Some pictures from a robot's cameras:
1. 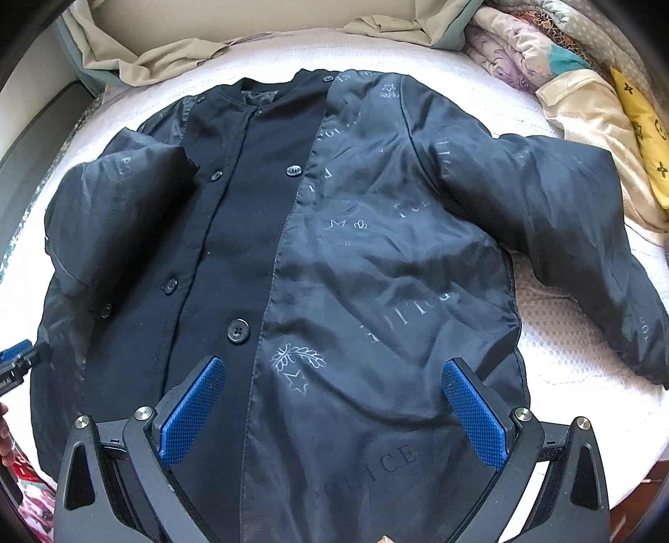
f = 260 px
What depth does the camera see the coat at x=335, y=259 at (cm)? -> 15.0 cm
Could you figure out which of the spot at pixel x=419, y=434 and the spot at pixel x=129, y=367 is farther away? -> the spot at pixel x=129, y=367
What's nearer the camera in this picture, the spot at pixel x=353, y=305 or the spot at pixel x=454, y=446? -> the spot at pixel x=454, y=446
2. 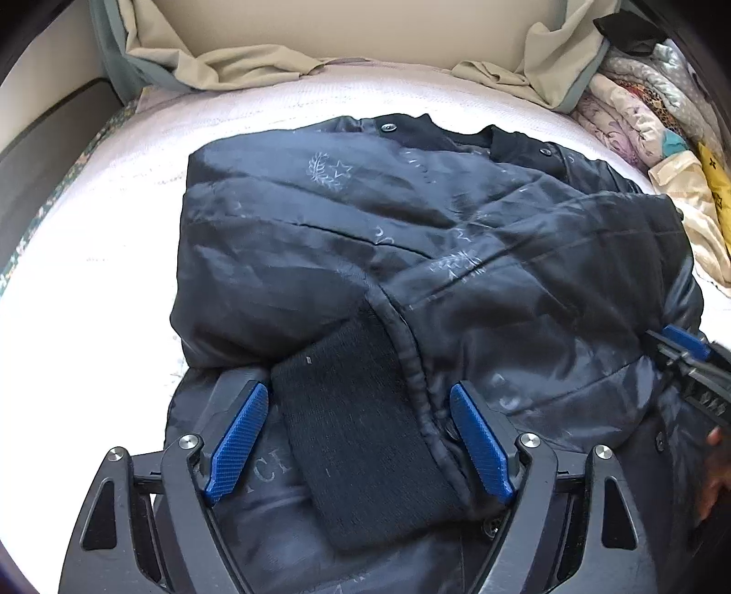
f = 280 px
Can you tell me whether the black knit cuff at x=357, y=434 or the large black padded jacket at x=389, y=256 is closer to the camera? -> the black knit cuff
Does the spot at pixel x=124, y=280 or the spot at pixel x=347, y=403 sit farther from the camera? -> the spot at pixel x=124, y=280
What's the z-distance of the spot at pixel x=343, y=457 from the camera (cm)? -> 9.8 cm
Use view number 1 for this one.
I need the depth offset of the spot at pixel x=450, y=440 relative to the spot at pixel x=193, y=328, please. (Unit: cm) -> -5.2 cm
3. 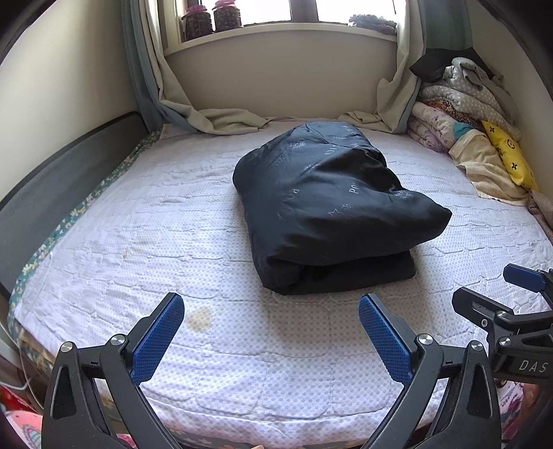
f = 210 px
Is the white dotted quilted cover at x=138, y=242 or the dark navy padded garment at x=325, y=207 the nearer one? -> the dark navy padded garment
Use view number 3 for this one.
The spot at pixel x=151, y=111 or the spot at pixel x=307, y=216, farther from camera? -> the spot at pixel x=151, y=111
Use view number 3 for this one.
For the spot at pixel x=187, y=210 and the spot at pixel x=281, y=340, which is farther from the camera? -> the spot at pixel x=187, y=210
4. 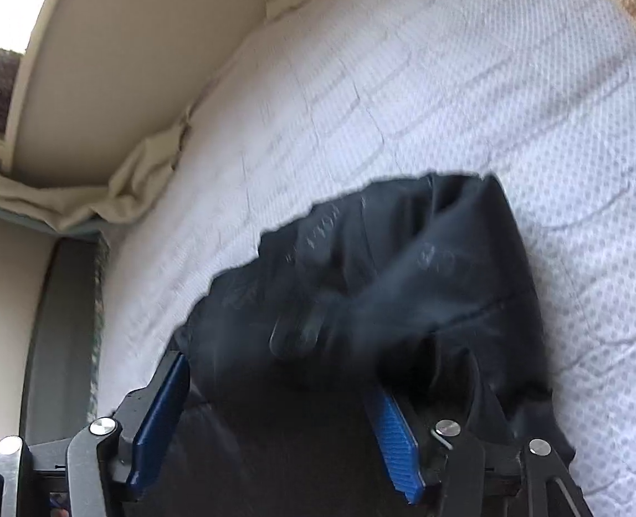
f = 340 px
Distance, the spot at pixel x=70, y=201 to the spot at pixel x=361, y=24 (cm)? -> 99.7 cm
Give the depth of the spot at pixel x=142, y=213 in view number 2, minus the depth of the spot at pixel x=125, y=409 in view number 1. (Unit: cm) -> 12.3 cm
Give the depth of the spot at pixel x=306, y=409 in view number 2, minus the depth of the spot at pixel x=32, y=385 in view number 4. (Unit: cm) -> -66.5 cm
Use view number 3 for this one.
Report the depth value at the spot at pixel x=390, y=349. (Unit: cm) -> 6.7 cm
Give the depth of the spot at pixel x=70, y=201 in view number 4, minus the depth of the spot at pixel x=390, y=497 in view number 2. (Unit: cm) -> 79.9 cm
